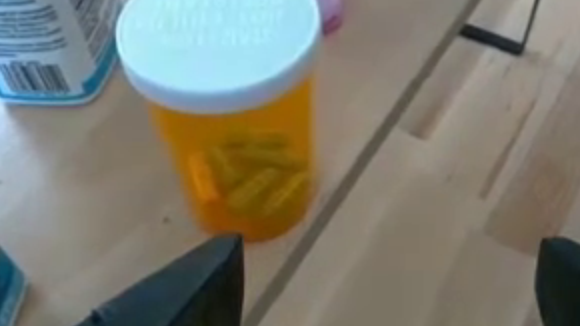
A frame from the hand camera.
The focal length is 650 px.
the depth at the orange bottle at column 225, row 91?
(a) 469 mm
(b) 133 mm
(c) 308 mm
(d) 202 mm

b

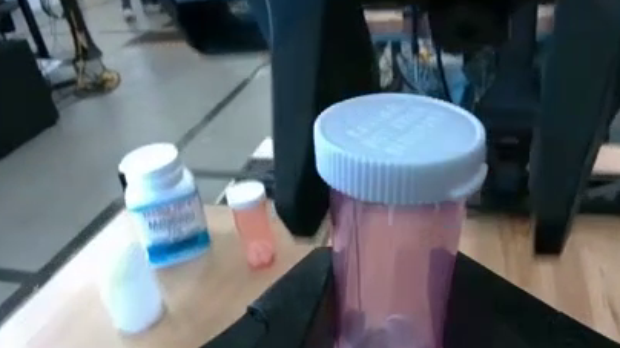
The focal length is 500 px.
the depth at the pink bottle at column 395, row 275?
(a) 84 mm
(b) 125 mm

a

